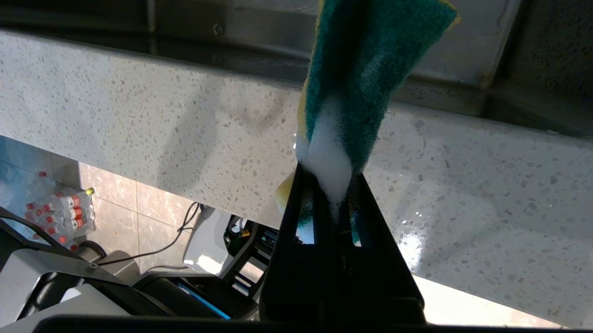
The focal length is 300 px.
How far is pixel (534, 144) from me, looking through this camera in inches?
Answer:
5.9 in.
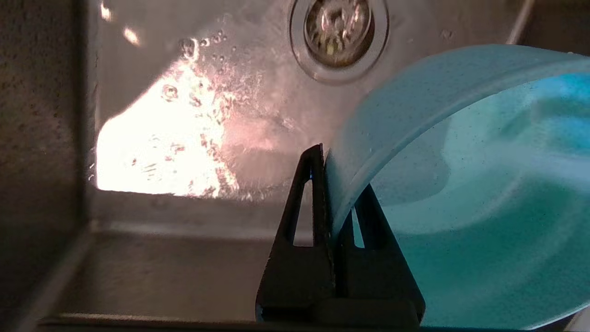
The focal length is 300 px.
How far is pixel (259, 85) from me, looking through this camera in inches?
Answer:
12.9 in.
